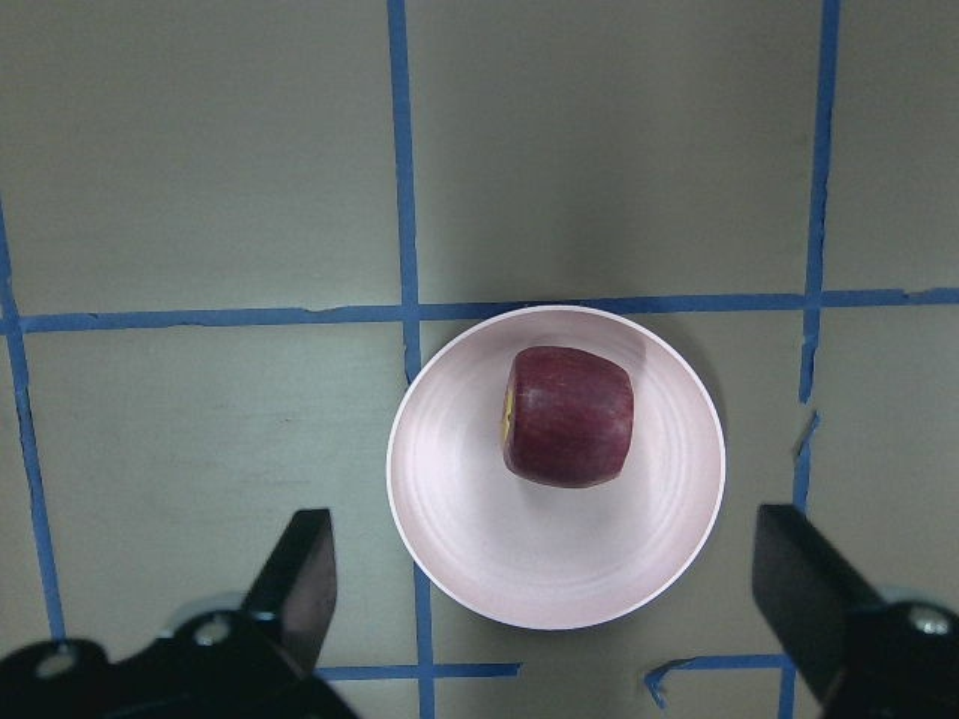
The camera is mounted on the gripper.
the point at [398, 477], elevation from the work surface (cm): 2.2
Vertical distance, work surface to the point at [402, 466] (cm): 2.0
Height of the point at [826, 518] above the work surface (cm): 0.0
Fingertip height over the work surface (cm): 26.8
